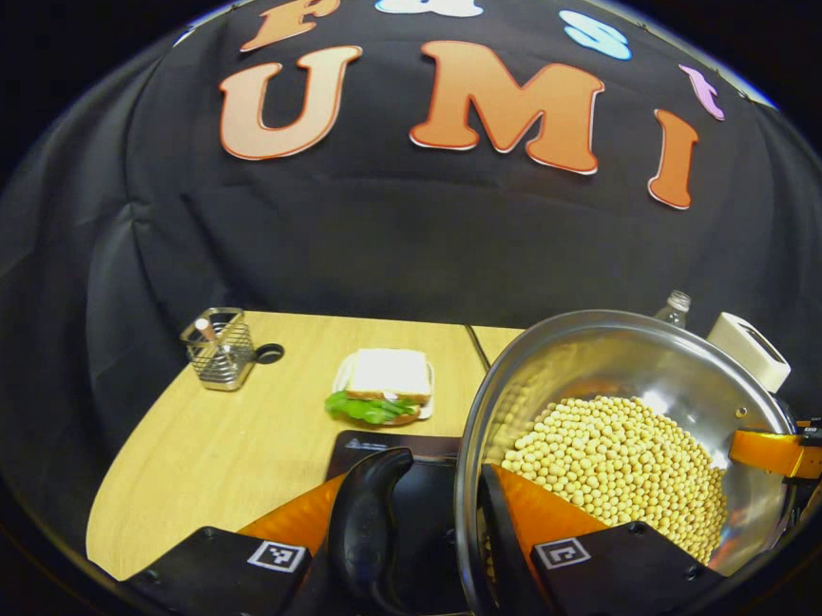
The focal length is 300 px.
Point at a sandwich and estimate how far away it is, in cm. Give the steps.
Pixel: (383, 395)
Opposite edges: (342, 387), (431, 387)
Span in the image = 431 - 342 = 89 px
True span ~ 11.7 cm
Distance = focal length * true span / span in the image = 300 * 11.7 / 89 = 39.4 cm
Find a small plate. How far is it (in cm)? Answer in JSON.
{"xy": [430, 405], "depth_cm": 41.2}
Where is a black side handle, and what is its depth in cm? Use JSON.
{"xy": [362, 533], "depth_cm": 7.5}
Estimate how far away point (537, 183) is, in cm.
44.5
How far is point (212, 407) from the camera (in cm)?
36.9
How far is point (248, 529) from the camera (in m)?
0.069
